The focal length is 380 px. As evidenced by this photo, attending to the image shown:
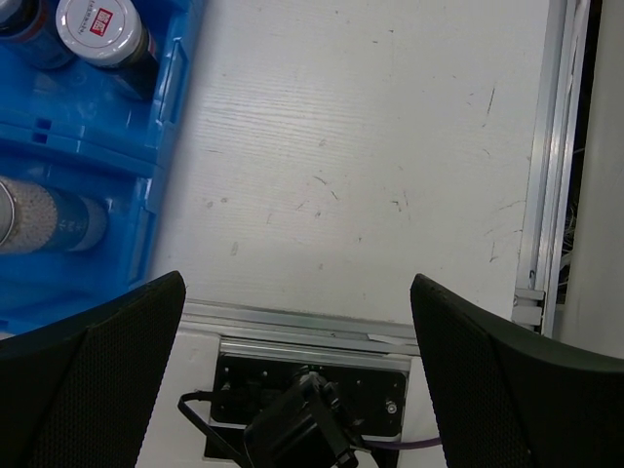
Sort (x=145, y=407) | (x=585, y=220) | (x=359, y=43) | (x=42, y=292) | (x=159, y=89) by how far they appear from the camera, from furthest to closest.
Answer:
(x=585, y=220)
(x=359, y=43)
(x=42, y=292)
(x=159, y=89)
(x=145, y=407)

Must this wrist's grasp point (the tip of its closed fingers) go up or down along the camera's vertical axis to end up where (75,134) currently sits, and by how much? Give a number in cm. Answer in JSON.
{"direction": "up", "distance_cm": 9.6}

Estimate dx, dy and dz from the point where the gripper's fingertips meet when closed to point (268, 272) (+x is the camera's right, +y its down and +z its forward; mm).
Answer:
(-40, 18, 257)

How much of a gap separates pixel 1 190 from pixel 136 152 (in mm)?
105

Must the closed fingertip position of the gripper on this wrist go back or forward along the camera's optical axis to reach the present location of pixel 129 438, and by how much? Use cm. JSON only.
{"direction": "back", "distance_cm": 4.3}

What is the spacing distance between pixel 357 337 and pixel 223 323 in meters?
0.144

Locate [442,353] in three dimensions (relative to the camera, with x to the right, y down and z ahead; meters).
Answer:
(0.038, 0.034, 0.113)

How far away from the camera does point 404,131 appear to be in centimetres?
41.6

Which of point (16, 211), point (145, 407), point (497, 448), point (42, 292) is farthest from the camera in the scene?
point (42, 292)

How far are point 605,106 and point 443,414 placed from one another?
51.6cm

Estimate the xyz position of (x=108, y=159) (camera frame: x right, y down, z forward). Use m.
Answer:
(-0.165, -0.065, 0.307)

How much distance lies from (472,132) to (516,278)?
17.1 centimetres

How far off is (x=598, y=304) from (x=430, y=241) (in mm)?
208

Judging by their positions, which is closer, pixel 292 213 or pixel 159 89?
pixel 159 89

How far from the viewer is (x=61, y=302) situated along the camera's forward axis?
349 mm

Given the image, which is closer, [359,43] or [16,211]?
[16,211]

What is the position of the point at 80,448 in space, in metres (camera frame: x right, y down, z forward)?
(-0.053, 0.047, 0.086)

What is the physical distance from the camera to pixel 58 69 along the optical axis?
1.267 feet

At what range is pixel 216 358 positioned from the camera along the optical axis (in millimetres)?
398

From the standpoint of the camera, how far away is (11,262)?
1.258 feet

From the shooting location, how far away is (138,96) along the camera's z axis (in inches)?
14.90

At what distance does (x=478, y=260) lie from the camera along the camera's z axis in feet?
1.386

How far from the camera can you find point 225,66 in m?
0.402

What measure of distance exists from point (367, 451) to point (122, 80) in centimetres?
37.2

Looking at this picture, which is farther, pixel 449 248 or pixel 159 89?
pixel 449 248

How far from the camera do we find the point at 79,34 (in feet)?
0.968

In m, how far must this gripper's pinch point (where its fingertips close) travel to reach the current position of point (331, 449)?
0.163
